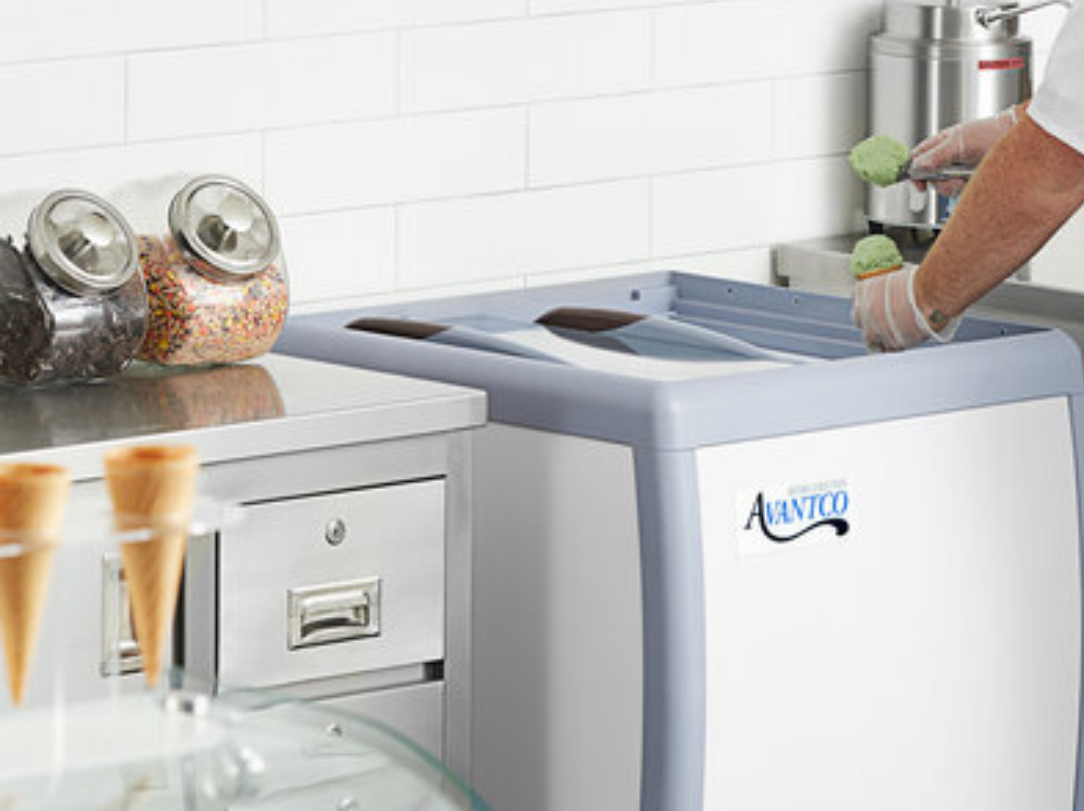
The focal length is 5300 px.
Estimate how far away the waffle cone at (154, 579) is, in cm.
239.6
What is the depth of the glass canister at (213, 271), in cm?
530.2
